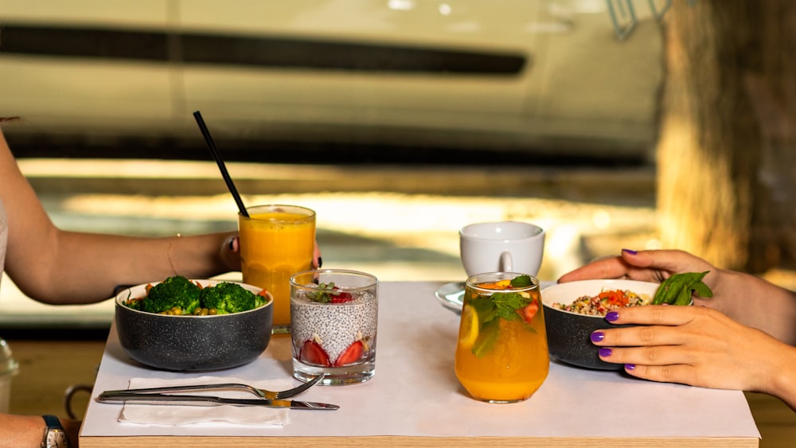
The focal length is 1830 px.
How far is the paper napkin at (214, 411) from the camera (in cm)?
156.5
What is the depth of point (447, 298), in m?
1.932
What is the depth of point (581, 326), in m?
1.674
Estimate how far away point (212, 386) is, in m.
1.614
